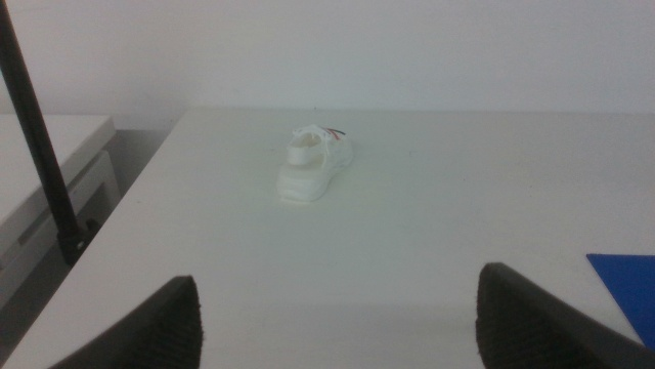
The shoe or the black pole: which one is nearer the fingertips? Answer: shoe
